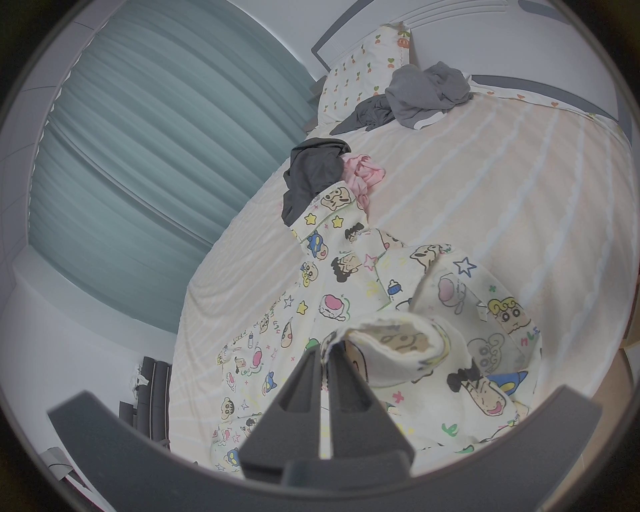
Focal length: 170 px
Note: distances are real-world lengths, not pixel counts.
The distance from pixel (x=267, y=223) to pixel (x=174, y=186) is 114 centimetres.
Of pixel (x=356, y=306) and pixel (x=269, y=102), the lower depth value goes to pixel (x=356, y=306).
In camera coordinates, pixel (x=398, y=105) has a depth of 39 centimetres.
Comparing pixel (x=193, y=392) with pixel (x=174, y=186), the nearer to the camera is pixel (x=193, y=392).
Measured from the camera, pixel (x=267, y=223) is 66 centimetres away.
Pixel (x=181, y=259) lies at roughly 140 centimetres from the camera.
